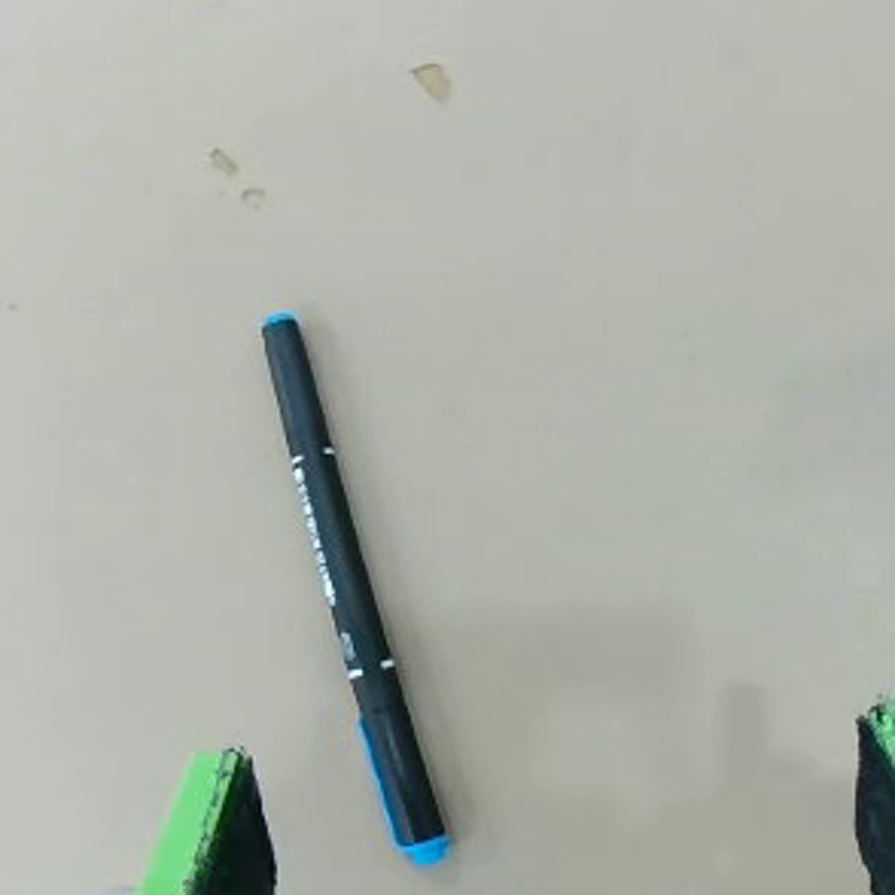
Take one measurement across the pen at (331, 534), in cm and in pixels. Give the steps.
Actual span ≈ 13.1 cm
Opposite edges: (268, 317), (426, 863)
Apparent span = √((426 - 268)² + (863 - 317)²) = 568 px
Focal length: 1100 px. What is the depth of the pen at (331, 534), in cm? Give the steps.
Distance = focal length × actual span / apparent span = 1100 × 13.1 / 568 = 25.4 cm
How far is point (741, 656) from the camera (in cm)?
23.7
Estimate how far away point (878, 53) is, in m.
0.25
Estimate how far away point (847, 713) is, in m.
0.23
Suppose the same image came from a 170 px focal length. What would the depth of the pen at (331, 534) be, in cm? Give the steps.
Distance = focal length × actual span / apparent span = 170 × 13.1 / 568 = 3.9 cm
